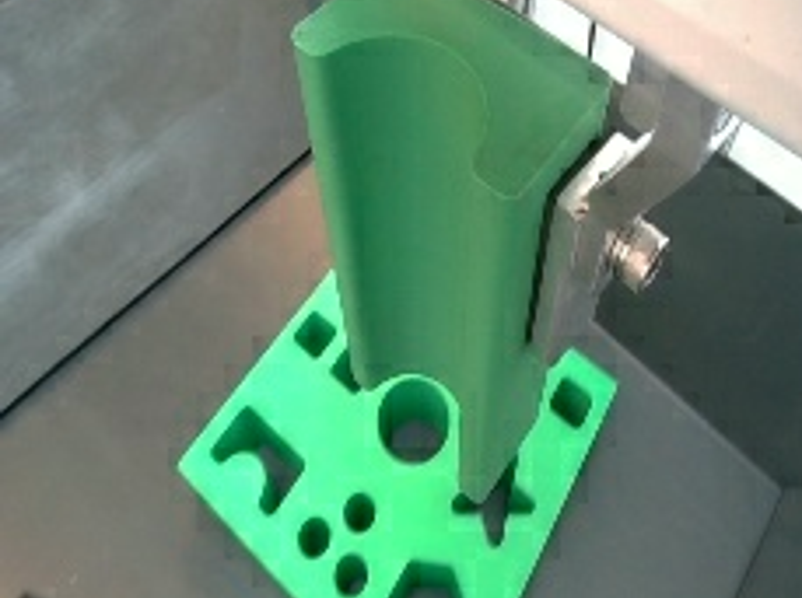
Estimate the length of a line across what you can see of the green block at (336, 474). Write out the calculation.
True size ≈ 23.9 cm
Endpoints: (213, 416), (533, 567)
Apparent size = √((533 − 213)² + (567 − 416)²) = 354 px
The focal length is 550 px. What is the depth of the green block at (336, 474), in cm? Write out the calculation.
Distance from the camera = focal length × true size ÷ apparent size = 550 × 23.9 ÷ 354 = 37.1 cm
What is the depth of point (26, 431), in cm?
44.3
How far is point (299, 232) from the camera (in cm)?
53.7
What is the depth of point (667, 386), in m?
0.470
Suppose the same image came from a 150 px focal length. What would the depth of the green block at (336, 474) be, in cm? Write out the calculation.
Distance from the camera = focal length × true size ÷ apparent size = 150 × 23.9 ÷ 354 = 10.1 cm
